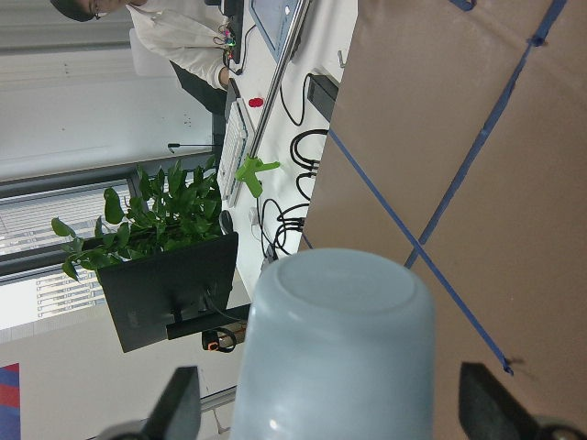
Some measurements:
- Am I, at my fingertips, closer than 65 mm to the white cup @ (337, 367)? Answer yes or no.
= Yes.
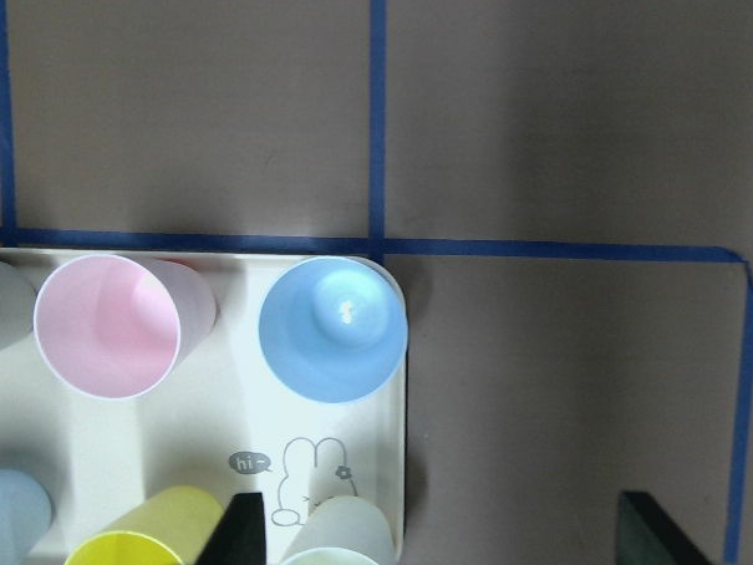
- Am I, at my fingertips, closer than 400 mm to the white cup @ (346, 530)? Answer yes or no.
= Yes.
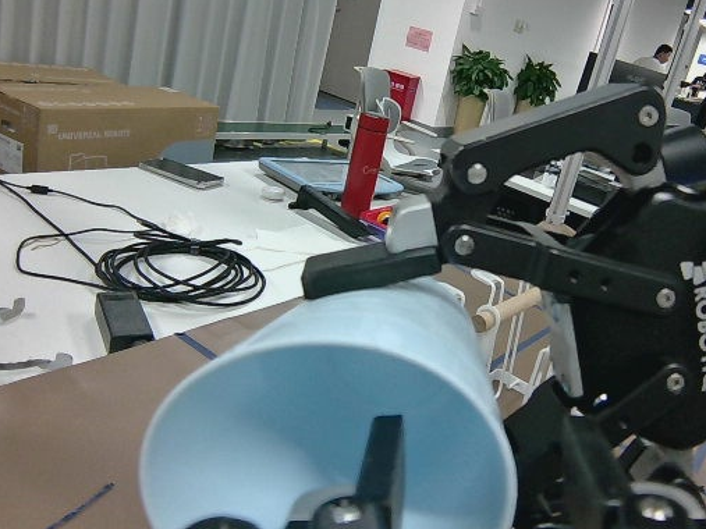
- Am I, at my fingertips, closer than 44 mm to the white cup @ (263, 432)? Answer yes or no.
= No.
